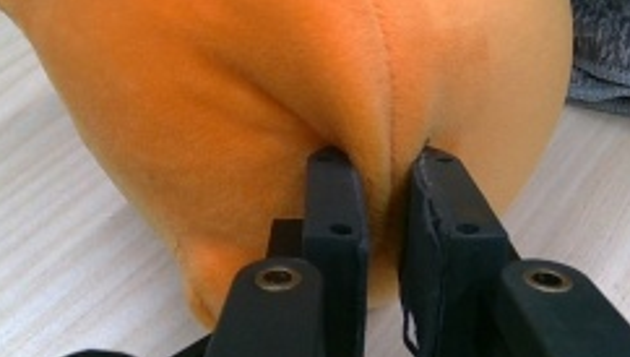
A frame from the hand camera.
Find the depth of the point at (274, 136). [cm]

Maybe 10.0 cm.

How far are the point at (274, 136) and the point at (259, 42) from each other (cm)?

1.7 cm

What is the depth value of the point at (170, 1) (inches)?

3.6 in.

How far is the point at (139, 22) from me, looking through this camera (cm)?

9.6 cm, roughly.

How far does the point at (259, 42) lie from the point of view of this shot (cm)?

It's 9.0 cm away.

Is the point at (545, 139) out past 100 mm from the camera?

Yes

